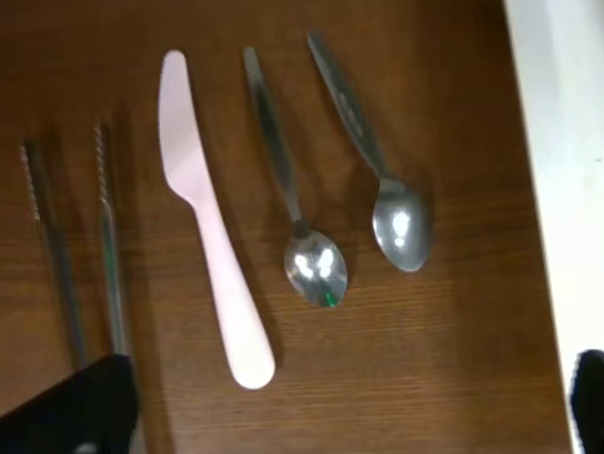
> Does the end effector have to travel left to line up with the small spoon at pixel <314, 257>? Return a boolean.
True
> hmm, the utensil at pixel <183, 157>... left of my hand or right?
Left
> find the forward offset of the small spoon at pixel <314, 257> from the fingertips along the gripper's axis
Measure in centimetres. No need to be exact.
13 centimetres
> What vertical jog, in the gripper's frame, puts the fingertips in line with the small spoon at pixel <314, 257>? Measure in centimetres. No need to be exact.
Down 6 centimetres
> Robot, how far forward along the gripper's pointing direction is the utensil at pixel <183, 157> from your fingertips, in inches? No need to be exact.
7 inches
